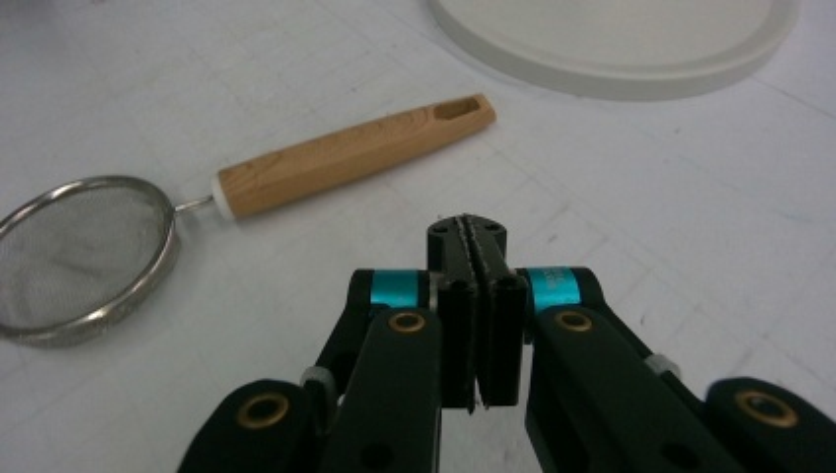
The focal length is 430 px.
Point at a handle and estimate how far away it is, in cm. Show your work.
Pixel: (351, 152)
Edges: (215, 198), (492, 106)
Span in the image = sqrt((492 - 215)^2 + (198 - 106)^2) = 292 px
Real span ≈ 12.1 cm
Distance = focal length * real span / span in the image = 430 * 12.1 / 292 = 17.8 cm
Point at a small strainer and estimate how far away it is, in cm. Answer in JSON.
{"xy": [87, 239], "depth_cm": 17.2}
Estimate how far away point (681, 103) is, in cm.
20.5
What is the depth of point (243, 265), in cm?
16.4
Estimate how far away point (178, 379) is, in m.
0.141
